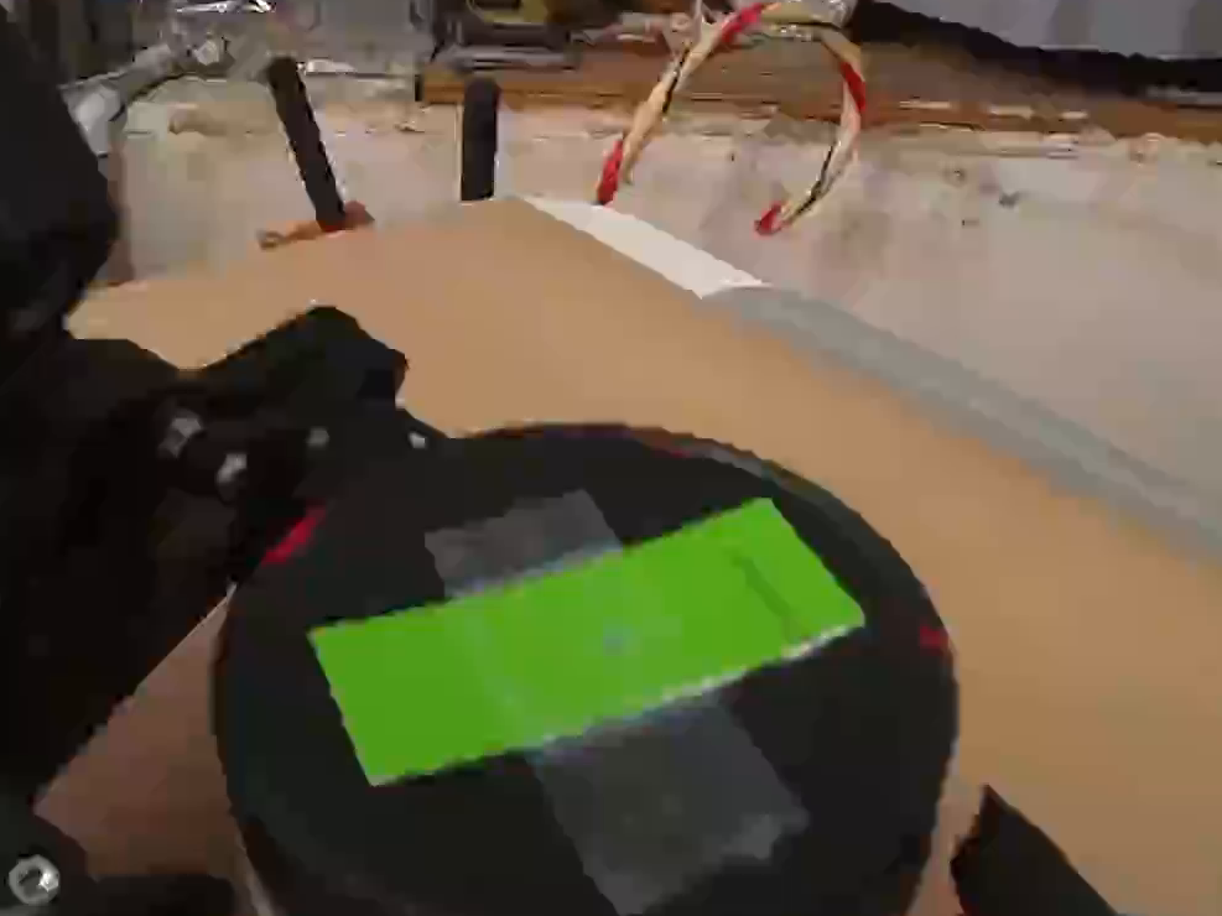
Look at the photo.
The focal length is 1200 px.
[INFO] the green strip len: 51 millimetres
